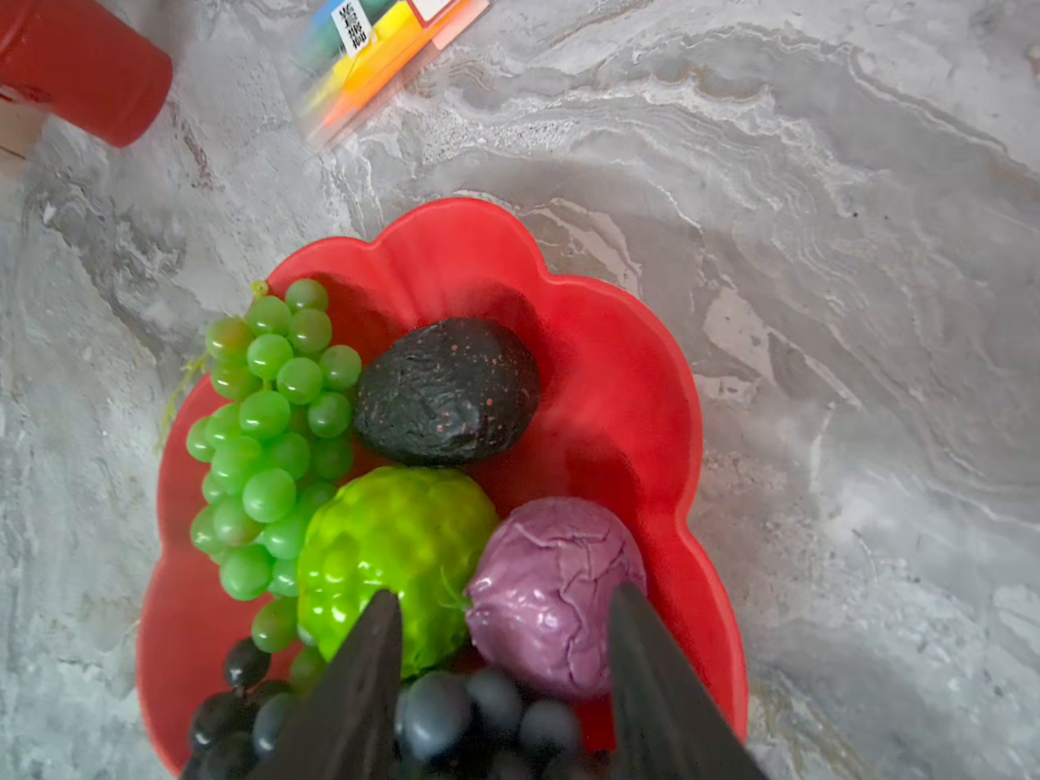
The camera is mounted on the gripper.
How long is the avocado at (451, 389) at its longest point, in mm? Approx. 75 mm.
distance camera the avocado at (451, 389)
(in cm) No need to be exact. Approx. 19 cm.
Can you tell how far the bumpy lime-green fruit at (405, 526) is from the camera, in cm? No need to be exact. Approx. 17 cm.
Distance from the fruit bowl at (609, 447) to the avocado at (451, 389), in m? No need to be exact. Approx. 0.07 m.
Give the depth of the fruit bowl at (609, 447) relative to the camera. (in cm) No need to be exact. Approx. 20 cm.
